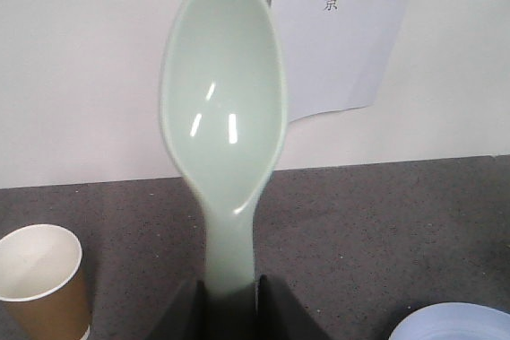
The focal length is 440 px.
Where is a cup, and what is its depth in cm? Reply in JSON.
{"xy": [32, 273], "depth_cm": 47.0}
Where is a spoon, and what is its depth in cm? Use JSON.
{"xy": [223, 91], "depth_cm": 12.6}
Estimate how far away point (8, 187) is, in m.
0.681
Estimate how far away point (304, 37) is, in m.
0.540
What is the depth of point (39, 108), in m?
0.601
